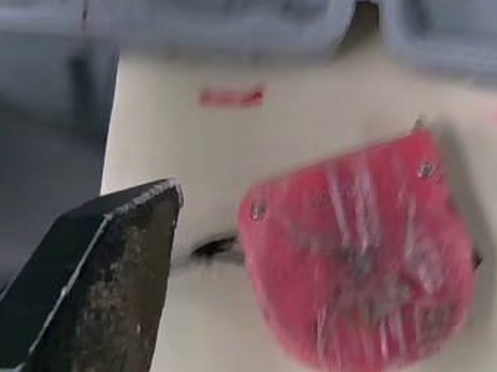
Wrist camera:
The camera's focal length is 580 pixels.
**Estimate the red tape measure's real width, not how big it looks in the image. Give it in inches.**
The estimated width of the red tape measure is 2.3 inches.

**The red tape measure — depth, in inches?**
The red tape measure lies at roughly 6.0 inches from the camera.

